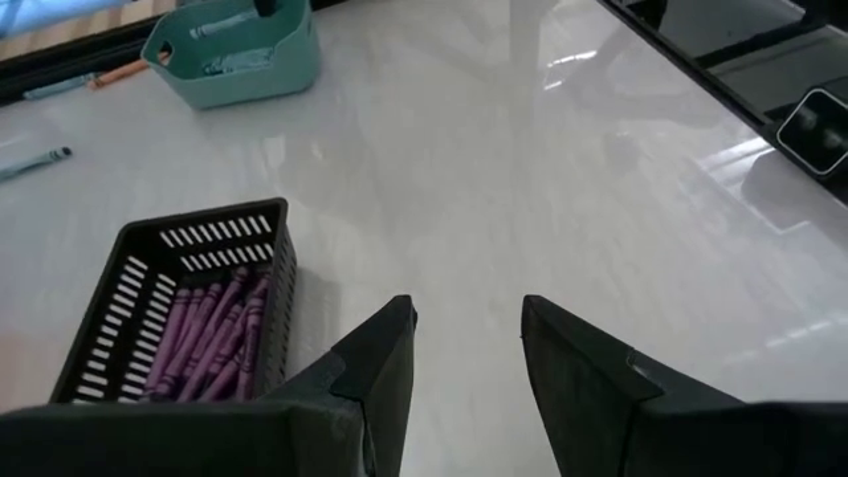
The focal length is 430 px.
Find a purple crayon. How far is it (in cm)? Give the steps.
Location: (166, 386)
Edge pixels: (161, 396), (217, 283)
Apparent size = √((217 - 161)² + (396 - 283)²) = 126 px
Physical size ≈ 7.8 cm
Distance from the camera = focal length · physical size / apparent size = 430 · 7.8 / 126 = 26.6 cm
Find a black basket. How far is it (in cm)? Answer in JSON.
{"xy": [175, 249], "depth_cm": 29.7}
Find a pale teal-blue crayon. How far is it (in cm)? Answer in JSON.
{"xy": [72, 84], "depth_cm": 51.4}
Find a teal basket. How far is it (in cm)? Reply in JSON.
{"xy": [263, 77], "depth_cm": 41.6}
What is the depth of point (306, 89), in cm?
44.5
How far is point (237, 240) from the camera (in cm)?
29.4
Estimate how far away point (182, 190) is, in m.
0.378
